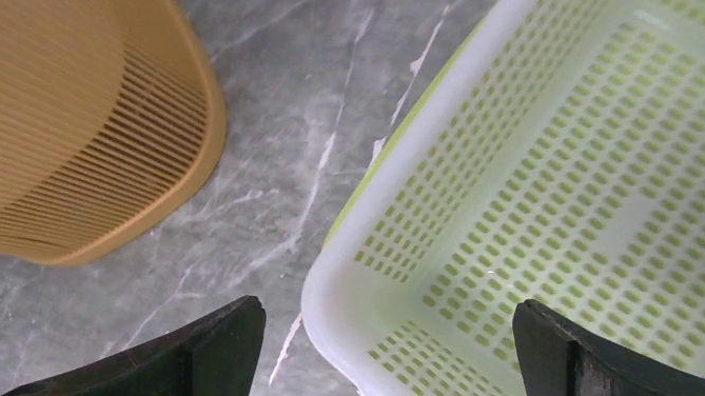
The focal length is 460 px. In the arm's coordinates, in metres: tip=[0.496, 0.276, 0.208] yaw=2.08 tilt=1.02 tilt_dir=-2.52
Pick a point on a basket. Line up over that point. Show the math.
Basket: pixel (606, 181)
Spot straight below the gripper: (446, 310)
Offset right in the image ≈ 0.116 m
Offset up in the image ≈ 0.090 m
Image right, in the arm's axes = (cos(yaw), sin(yaw)) = (cos(2.08), sin(2.08)) = (-0.487, 0.873)
Image up, in the arm's axes = (-sin(yaw), cos(yaw)) = (-0.873, -0.487)
Move = offset right × image right + offset up × image up = 0.116 × (-0.487, 0.873) + 0.090 × (-0.873, -0.487) = (-0.135, 0.057) m
Goal = tip + move = (0.496, 0.276) + (-0.135, 0.057) = (0.361, 0.333) m
Length of the move = √((-0.135)² + 0.057²) = 0.147 m
Lined up already (within 0.02 m)? 0.147 ≥ 0.02, so no
